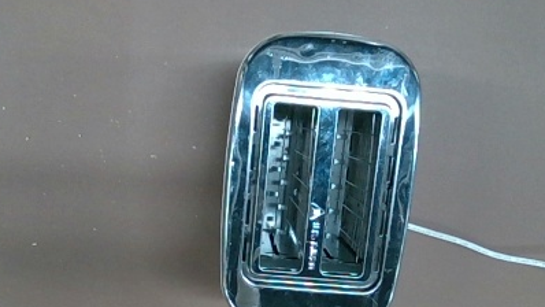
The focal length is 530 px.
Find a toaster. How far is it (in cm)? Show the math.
Pixel: (322, 200)
Edges: (224, 182), (413, 190)
Apparent size = sqrt((413 - 224)^2 + (190 - 182)^2) = 189 px
Real size: about 15.6 cm
Distance from the camera = focal length * real size / apparent size = 530 * 15.6 / 189 = 43.7 cm
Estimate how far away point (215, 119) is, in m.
0.598
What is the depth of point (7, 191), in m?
0.610
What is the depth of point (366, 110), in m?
0.428
